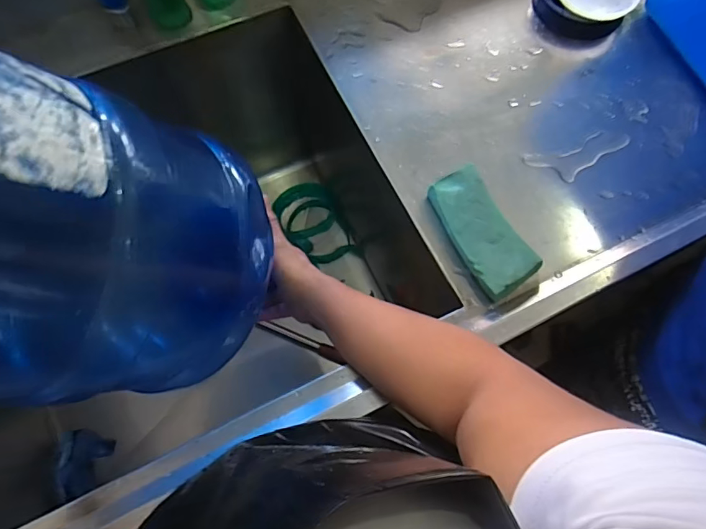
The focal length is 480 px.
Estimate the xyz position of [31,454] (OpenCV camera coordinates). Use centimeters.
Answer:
(-47.0, 27.8, 73.1)

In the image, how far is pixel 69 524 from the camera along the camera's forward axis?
443mm

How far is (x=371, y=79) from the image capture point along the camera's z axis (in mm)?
597

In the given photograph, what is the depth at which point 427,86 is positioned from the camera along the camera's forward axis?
0.597 meters

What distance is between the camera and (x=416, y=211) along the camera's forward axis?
1.781 feet

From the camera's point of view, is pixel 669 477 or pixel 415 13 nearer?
pixel 669 477

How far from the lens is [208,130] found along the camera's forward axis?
3.191 feet

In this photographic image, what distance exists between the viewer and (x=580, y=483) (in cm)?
19.5

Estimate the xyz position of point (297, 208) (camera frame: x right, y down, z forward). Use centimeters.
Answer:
(-10.7, -11.1, 94.9)

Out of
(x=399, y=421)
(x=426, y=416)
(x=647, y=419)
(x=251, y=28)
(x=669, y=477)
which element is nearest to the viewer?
(x=669, y=477)

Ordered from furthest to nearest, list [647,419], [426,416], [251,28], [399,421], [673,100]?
[251,28], [673,100], [647,419], [399,421], [426,416]

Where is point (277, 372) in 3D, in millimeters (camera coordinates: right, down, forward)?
(-133, 193, 871)

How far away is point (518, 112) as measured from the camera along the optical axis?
0.578 m

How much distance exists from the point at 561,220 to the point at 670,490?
0.410m

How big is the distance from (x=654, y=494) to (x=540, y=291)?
1.165 feet

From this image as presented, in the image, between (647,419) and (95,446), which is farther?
(95,446)

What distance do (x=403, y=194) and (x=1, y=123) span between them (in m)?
0.375

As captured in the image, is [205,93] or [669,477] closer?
[669,477]

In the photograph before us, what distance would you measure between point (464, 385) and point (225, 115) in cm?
80.4

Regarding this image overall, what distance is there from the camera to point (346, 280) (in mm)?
884

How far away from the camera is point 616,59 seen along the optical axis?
608mm

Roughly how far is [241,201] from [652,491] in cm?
34.5

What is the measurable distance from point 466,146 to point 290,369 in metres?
0.508
